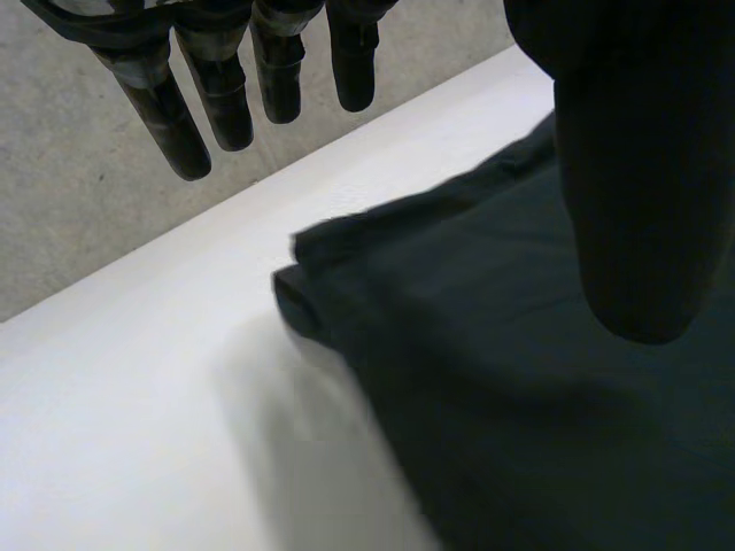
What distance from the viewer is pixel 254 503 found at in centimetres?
19.9

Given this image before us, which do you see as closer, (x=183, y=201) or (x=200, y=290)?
(x=200, y=290)

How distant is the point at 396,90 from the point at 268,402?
614 mm

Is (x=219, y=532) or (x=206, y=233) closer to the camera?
(x=219, y=532)

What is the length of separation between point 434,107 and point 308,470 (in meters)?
0.561

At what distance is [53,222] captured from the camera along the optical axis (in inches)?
21.89

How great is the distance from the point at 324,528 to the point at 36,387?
31.9cm

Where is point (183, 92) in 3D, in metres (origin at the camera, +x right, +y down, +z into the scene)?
(-0.240, -0.243, 0.580)

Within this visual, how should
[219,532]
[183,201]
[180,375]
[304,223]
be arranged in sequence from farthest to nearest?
[183,201], [304,223], [180,375], [219,532]

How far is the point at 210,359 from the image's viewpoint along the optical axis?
1.008ft

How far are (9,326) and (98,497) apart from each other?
41.5 cm

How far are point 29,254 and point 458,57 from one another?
2.305 feet

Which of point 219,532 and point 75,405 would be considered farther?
point 75,405

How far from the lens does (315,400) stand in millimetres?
240

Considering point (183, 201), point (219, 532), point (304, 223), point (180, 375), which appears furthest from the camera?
point (183, 201)

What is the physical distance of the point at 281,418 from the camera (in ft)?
0.778

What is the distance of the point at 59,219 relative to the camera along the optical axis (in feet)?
1.830

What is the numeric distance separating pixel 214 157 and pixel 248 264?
280 mm

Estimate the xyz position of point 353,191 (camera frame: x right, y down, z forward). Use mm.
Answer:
(-16, -92, 469)

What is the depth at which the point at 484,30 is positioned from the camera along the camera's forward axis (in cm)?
77.1

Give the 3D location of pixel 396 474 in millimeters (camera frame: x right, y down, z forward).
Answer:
(12, 82, 188)

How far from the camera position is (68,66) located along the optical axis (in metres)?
0.518

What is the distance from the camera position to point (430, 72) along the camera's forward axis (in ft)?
2.447
